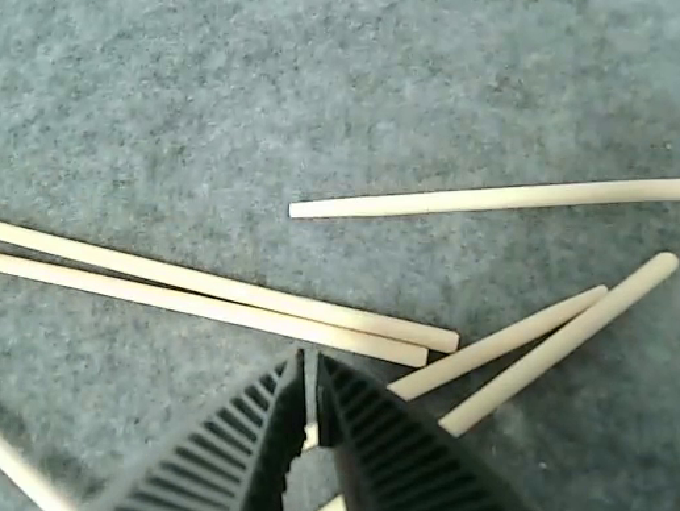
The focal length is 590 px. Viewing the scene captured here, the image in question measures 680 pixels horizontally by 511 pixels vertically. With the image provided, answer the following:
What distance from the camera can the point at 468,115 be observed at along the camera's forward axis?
0.175 m

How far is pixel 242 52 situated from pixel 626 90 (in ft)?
0.392

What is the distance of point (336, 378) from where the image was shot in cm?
12.2

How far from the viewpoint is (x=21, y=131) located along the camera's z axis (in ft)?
0.675

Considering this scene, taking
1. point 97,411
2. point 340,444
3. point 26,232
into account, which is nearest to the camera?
point 340,444

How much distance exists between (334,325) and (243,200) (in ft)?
0.161

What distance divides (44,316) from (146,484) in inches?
4.42

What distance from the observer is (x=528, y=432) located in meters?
0.146

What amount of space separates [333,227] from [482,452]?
7.3 cm

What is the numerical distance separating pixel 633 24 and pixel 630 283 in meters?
0.080

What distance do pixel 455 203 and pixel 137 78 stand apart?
0.381 ft

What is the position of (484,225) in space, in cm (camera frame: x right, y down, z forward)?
(4.0, -0.8, 16.4)

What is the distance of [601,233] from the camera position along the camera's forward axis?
0.157m

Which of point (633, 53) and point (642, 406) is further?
point (633, 53)

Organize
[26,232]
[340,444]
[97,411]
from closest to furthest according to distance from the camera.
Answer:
[340,444] → [97,411] → [26,232]

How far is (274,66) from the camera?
194 millimetres

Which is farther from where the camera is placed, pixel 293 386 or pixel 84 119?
pixel 84 119

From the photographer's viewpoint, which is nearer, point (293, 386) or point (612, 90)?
point (293, 386)

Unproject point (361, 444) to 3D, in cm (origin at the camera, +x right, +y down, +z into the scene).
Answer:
(0.4, 3.2, 10.1)

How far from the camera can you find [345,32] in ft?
0.634

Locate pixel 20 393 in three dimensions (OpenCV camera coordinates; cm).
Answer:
(-9.3, 4.0, 17.6)

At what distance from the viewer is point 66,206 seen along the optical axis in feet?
0.632

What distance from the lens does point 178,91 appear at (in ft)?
0.651
